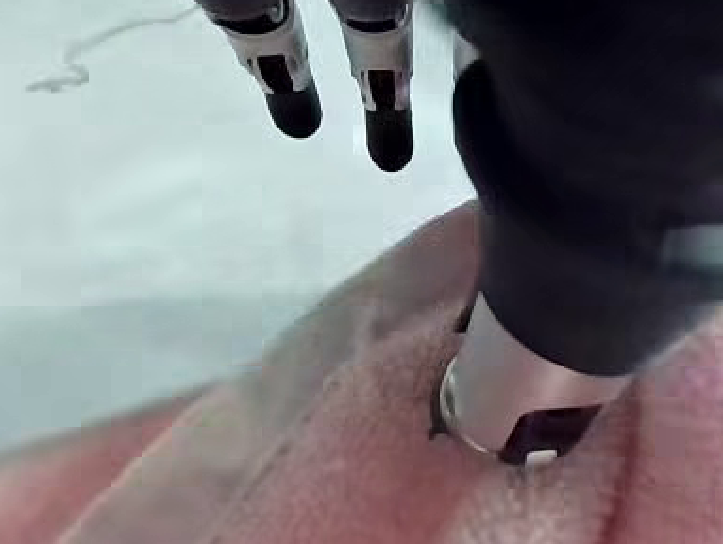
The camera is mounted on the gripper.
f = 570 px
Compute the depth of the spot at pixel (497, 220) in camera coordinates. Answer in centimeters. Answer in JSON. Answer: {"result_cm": 7.1}
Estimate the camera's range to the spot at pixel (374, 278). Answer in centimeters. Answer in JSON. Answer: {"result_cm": 18.5}
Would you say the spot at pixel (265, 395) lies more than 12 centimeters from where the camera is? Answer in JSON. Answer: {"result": true}
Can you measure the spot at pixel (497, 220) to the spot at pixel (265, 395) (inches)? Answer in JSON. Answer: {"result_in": 4.7}
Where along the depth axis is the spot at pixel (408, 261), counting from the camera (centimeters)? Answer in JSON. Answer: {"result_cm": 17.9}
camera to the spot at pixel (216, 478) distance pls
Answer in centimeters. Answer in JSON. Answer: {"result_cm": 16.9}
